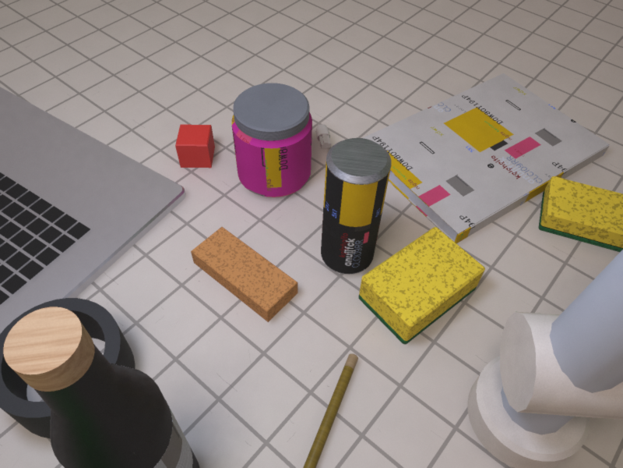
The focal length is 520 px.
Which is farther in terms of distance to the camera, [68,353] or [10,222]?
[10,222]

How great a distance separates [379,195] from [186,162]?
0.852ft

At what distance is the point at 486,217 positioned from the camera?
21.24 inches

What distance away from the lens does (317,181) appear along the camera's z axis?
0.59 metres

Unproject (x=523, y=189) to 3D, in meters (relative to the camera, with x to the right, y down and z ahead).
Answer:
(0.229, -0.047, 0.565)

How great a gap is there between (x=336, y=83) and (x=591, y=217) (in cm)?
35.7

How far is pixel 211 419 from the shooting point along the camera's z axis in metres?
0.42

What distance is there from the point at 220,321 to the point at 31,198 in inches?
9.86

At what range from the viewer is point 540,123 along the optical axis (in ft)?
2.08

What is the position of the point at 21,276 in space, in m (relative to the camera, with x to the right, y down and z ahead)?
(-0.271, 0.040, 0.488)

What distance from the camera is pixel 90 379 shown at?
227mm

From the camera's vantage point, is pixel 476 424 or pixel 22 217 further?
pixel 22 217

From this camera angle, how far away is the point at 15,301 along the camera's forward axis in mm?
472

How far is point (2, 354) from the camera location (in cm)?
40.2

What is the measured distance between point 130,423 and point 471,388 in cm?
28.6

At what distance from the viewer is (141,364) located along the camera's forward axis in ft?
1.48

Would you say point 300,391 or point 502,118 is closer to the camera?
point 300,391
